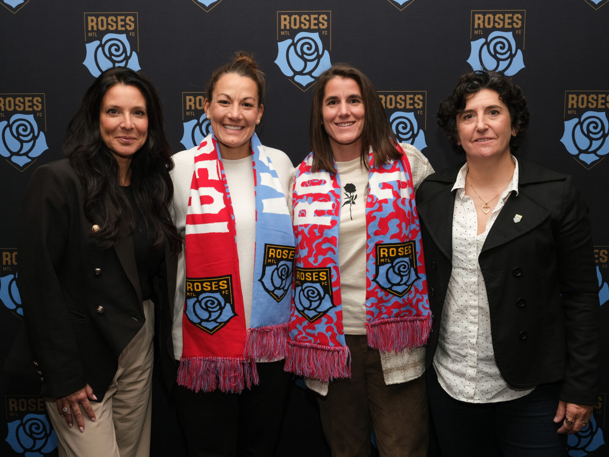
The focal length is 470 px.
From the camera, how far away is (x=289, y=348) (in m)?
1.96

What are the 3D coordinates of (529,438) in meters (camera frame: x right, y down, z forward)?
(0.80, 0.75, 1.70)

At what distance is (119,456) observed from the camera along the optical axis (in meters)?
1.78

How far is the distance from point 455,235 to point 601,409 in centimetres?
164

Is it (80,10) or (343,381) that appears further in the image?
(80,10)

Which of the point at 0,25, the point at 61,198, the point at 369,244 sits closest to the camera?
the point at 61,198

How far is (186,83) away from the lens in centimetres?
242

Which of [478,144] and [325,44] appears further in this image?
[325,44]

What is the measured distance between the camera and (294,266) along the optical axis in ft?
6.54

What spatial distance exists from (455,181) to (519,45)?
3.57 feet

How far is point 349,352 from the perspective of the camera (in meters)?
1.88

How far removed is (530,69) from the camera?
95.8 inches

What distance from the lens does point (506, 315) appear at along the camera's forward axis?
64.3 inches

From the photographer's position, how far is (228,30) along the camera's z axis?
2387 millimetres

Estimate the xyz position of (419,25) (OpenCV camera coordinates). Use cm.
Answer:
(58, -103, 240)

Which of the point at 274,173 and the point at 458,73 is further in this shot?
the point at 458,73

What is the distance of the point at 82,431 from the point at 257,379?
649mm

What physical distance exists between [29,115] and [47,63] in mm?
282

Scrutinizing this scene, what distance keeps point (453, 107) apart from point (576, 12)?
1181 millimetres

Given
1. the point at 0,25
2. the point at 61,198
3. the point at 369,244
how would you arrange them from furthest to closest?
the point at 0,25
the point at 369,244
the point at 61,198

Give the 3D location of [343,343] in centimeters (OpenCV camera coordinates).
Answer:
(15, 45, 186)

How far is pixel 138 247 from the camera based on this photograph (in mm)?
1707

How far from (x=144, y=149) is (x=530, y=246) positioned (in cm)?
146
